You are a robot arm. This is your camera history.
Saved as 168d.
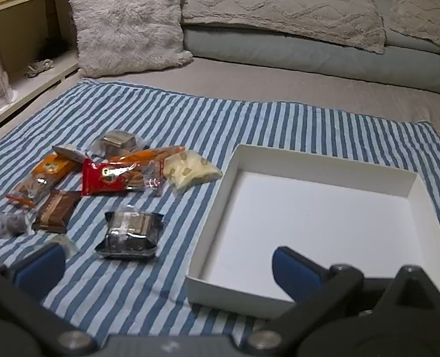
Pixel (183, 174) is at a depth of 52.8 cm.
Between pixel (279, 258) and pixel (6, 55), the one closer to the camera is pixel (279, 258).
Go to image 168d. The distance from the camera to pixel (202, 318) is 33.0 cm.
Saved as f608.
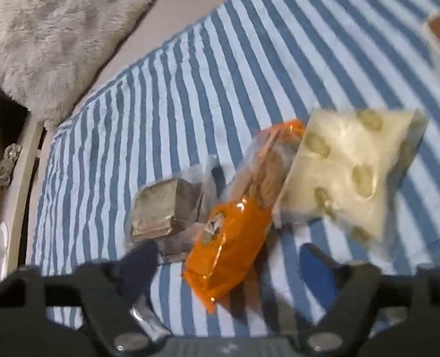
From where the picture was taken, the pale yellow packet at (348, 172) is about 18.3 cm away.
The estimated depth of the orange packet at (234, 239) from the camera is 20.0 cm.
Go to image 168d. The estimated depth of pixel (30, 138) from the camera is 58.3 cm.
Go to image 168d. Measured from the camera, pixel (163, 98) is 76.7 cm away.
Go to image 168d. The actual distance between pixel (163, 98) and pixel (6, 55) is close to 59.8 cm.
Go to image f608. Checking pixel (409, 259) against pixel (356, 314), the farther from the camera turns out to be pixel (409, 259).
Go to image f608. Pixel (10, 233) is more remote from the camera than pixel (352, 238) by 29.2 cm.
